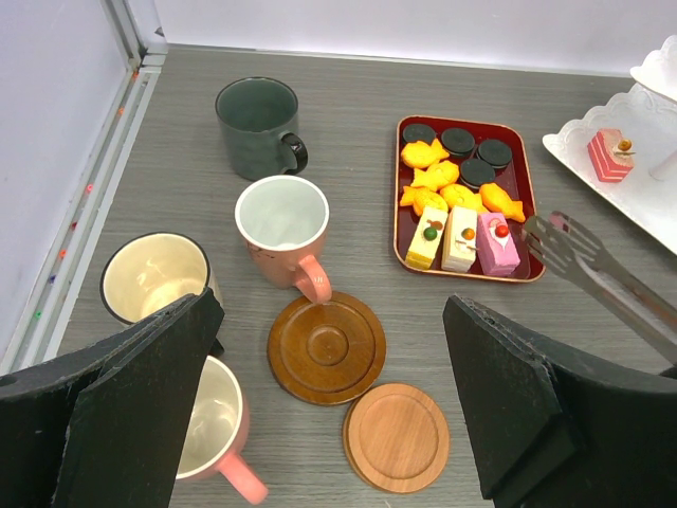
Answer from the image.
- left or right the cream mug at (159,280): left
